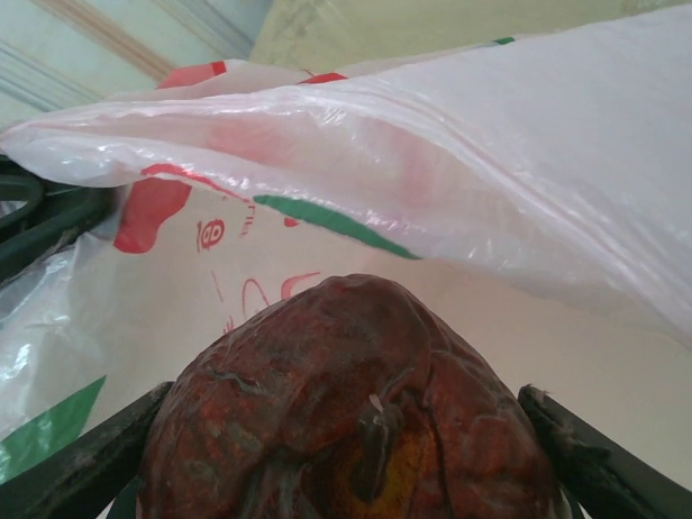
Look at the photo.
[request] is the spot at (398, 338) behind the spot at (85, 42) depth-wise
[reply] no
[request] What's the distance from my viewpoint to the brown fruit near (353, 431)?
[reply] 2.9 inches
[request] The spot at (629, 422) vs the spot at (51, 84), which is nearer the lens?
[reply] the spot at (629, 422)
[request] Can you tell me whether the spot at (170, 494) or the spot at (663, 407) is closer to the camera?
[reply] the spot at (170, 494)
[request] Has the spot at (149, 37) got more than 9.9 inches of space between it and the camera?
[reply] yes
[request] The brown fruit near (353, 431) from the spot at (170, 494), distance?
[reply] 1.2 inches
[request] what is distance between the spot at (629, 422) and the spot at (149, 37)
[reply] 25.7 inches
